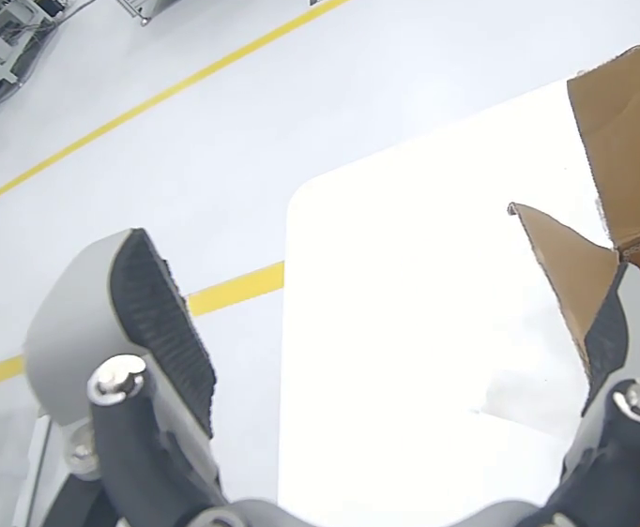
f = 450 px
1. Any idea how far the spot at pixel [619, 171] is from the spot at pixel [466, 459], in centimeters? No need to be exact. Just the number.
30
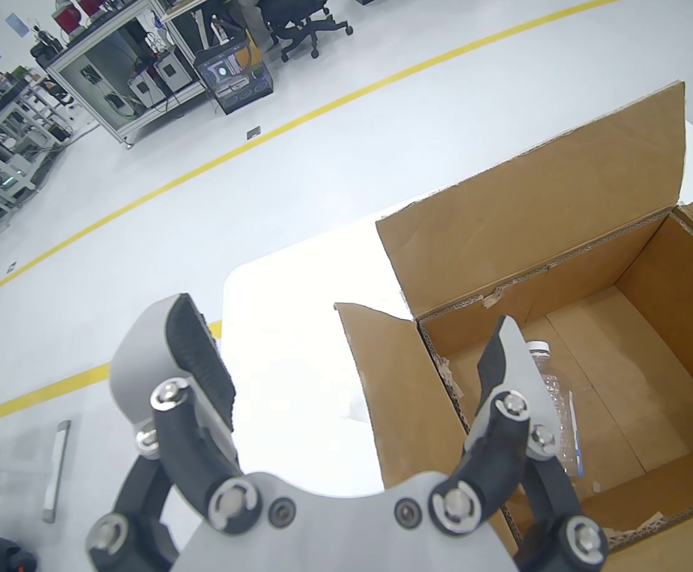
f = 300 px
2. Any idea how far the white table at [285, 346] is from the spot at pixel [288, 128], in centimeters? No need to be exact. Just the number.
205
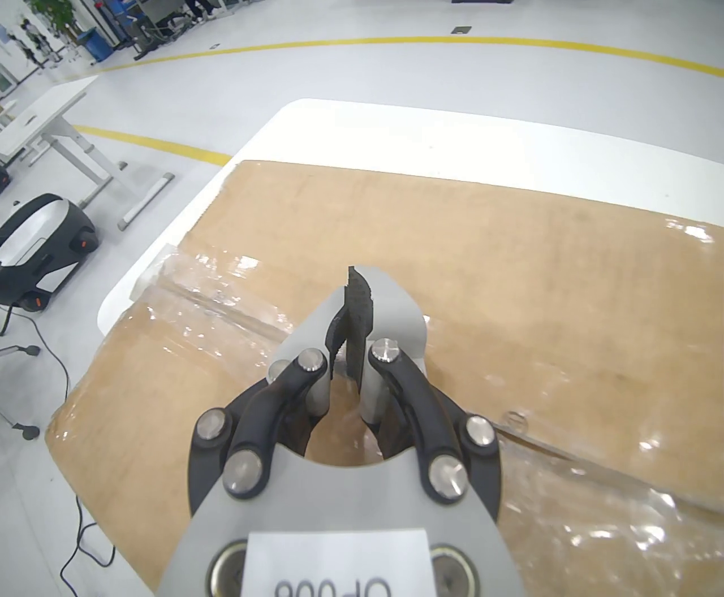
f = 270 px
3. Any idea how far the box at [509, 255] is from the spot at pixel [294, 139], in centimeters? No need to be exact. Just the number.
50
